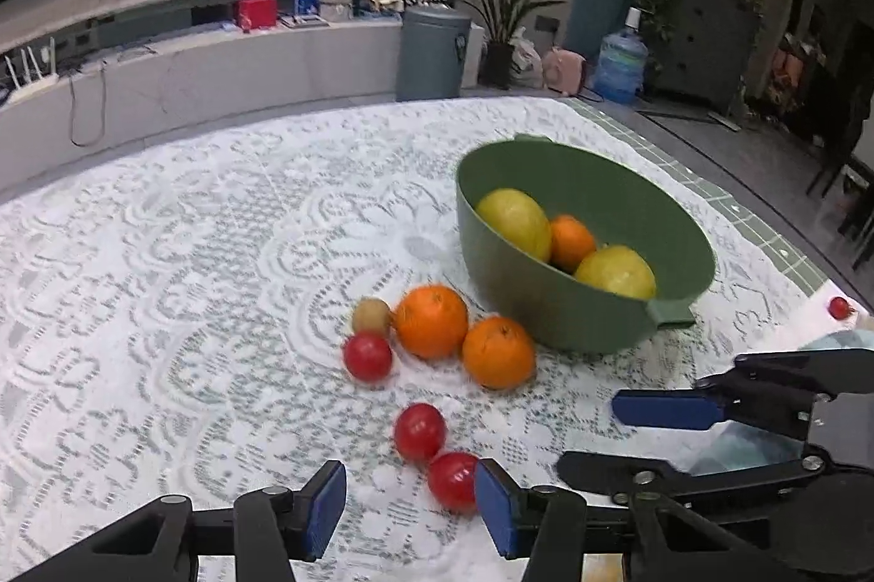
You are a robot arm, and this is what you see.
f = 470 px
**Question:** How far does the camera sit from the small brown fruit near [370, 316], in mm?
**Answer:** Relative to the camera, the small brown fruit near [370, 316] sits at a depth of 282 millimetres.

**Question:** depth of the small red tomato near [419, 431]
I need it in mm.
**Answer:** The small red tomato near [419, 431] appears at a camera distance of 234 millimetres.

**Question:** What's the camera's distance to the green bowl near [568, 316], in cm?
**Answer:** The camera is separated from the green bowl near [568, 316] by 25.9 centimetres.

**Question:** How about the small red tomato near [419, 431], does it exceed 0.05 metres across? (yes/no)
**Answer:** no

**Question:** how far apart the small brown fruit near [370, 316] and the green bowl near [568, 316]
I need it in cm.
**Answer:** A string stretched from the small brown fruit near [370, 316] to the green bowl near [568, 316] would measure 11.8 centimetres.

